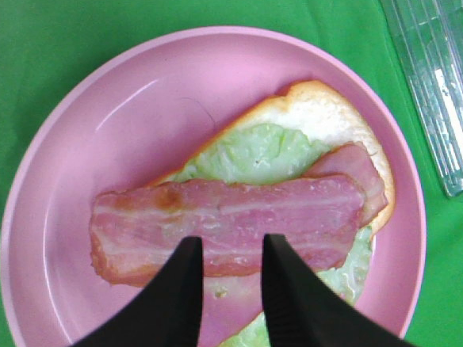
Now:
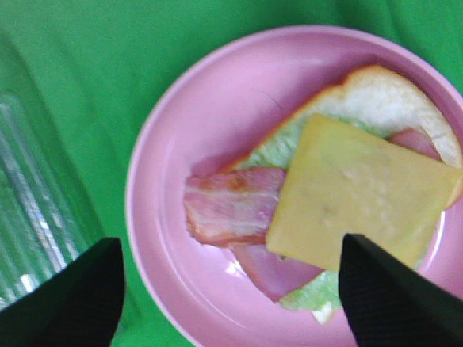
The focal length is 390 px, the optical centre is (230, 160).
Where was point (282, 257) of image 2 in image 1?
[218, 294]
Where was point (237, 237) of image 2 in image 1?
hidden
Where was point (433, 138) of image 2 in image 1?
[369, 154]
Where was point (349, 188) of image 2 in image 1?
[294, 205]
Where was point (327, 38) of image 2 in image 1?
[272, 43]
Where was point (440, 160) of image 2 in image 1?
[377, 175]
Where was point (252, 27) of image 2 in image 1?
[183, 29]
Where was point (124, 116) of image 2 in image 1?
[5, 112]
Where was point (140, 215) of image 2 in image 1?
[23, 245]
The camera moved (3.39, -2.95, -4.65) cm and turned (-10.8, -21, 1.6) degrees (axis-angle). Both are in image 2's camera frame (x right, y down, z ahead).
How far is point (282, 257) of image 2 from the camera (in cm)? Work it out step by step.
Match in image 1: (218, 294)
Lens distortion: small
Corrected for the turn = (218, 294) rotated by (10.8, 21, -1.6) degrees = (366, 219)
Disparity in x = 366 - 282 = 84 px
Pixels from centre = 366 - 230 = 136 px
Depth = (focal length * move right - pixels from centre * move ahead) / disparity = (390 * 3.39 - 136 * (-4.65)) / 84 = (1322.1 - (-632.4)) / 84 = 1954.5 / 84 = 23.3 cm
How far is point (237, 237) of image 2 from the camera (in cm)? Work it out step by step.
Match in image 1: hidden, so can't triangulate
Estimated depth ≈ 23.0 cm
